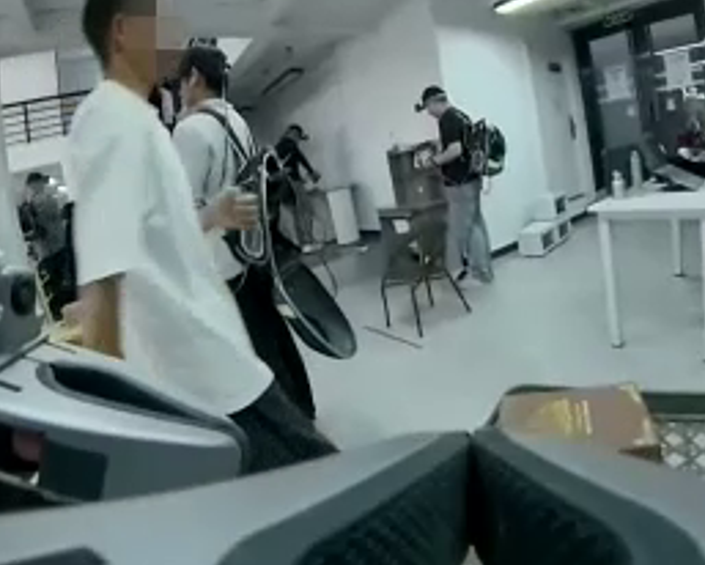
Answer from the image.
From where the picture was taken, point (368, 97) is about 443 cm away.
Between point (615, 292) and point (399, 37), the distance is 335 cm.
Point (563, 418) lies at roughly 54 cm from the camera.
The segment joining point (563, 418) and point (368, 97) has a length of 451 cm.
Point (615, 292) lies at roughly 176 cm from the camera.
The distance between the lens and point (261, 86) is 589 cm.
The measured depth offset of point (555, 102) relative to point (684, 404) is 387 cm.
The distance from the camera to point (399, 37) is 374 cm.
